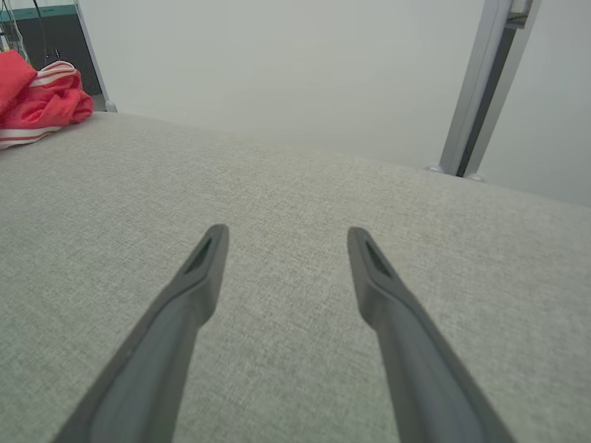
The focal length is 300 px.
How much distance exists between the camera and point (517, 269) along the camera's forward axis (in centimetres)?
17.0

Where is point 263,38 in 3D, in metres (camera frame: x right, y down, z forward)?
(-0.063, -0.364, 0.588)

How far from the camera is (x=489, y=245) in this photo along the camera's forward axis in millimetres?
189

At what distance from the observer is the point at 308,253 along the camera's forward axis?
0.178 metres

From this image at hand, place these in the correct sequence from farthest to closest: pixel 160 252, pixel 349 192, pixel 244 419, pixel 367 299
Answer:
pixel 349 192 > pixel 160 252 > pixel 244 419 > pixel 367 299

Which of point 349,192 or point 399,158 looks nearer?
point 349,192

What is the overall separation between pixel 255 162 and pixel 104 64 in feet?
2.831

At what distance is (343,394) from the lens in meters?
0.115

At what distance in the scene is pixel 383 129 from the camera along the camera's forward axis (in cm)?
56.4

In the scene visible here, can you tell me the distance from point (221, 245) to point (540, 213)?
0.810ft

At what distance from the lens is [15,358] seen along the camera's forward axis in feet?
0.414

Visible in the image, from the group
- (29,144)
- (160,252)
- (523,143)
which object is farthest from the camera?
(523,143)

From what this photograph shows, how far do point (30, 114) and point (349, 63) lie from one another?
1.574 ft

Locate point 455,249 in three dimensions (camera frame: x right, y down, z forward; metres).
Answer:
(0.098, 0.017, 0.183)

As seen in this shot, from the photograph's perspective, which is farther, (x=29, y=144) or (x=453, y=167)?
(x=453, y=167)

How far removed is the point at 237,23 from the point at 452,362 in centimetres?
70.4

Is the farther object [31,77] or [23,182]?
[31,77]

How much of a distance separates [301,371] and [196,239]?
0.106 meters

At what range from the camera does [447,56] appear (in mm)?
459

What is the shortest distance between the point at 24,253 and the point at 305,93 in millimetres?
541

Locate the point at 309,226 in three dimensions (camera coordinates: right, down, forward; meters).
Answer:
(0.010, 0.003, 0.201)

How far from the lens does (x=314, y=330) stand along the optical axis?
0.137 m

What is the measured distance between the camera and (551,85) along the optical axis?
1.366 ft
